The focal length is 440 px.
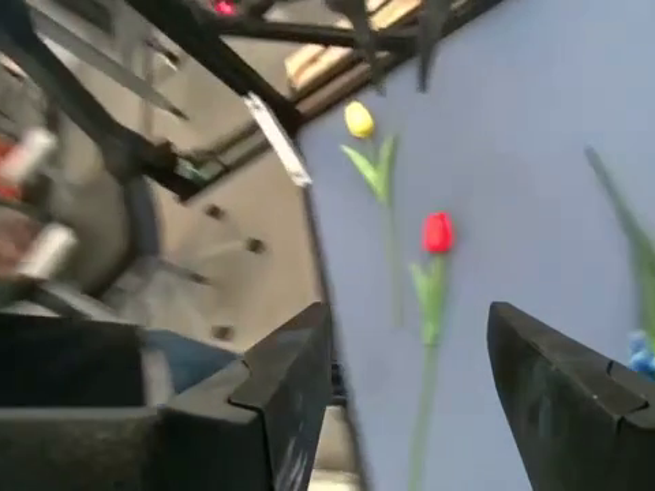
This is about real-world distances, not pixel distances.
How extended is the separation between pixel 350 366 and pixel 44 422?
52.6 centimetres

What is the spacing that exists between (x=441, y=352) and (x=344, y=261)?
188mm

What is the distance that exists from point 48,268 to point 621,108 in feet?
4.749

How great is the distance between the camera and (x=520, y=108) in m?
0.526

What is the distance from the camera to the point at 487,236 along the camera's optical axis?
0.494 meters

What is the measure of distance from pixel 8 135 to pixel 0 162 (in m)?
0.322

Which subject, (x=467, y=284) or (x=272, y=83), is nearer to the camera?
(x=467, y=284)

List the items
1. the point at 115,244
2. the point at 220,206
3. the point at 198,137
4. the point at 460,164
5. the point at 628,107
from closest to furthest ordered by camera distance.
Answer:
the point at 628,107 < the point at 460,164 < the point at 115,244 < the point at 220,206 < the point at 198,137

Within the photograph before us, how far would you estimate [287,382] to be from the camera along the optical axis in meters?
0.068

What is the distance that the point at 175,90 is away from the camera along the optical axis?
3013mm

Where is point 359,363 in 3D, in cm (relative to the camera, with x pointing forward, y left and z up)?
(53.7, -4.0, -14.4)

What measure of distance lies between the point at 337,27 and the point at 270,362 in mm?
631

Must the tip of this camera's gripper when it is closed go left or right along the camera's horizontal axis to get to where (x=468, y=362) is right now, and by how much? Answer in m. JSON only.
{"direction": "right", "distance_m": 0.130}

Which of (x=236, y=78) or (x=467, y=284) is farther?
(x=236, y=78)

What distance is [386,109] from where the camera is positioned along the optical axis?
0.655 metres

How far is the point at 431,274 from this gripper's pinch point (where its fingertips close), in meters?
0.419

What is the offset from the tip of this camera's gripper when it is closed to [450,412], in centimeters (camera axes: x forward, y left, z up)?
(34.6, -11.0, -15.7)

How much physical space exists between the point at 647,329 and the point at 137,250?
1.500 meters

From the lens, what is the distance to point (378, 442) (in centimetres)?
48.8

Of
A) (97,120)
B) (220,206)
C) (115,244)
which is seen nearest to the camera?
(97,120)

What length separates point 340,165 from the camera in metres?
0.672

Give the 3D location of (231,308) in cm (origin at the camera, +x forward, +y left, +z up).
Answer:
(196.2, 41.1, -27.6)

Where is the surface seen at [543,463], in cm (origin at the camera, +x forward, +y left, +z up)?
(7.4, -3.8, -3.9)

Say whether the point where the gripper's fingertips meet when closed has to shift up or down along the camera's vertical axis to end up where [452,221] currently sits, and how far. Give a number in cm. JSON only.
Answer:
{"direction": "up", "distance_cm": 4.9}

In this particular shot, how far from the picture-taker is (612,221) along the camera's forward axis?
0.420 meters

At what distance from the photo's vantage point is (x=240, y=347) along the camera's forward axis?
6.045 feet

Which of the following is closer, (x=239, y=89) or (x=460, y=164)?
(x=460, y=164)
